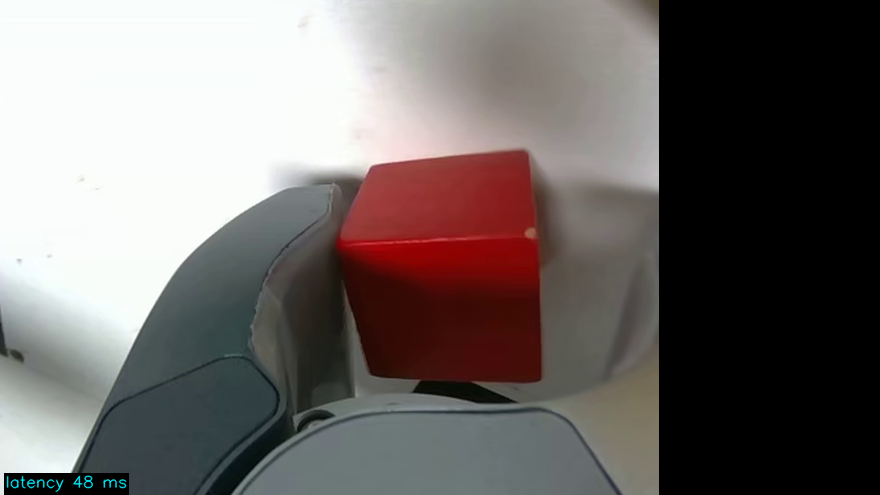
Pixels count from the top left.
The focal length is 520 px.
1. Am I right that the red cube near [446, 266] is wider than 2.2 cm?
yes
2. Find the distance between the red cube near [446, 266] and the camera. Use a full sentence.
The red cube near [446, 266] appears at a camera distance of 10.3 cm.
